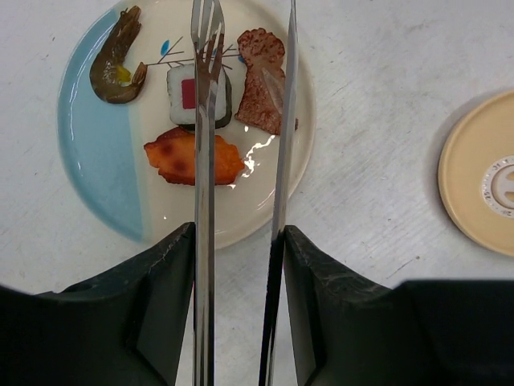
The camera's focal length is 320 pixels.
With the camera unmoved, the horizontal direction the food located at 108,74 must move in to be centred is right.
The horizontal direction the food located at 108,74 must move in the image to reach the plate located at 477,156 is right.
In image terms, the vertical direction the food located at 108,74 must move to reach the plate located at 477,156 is down.
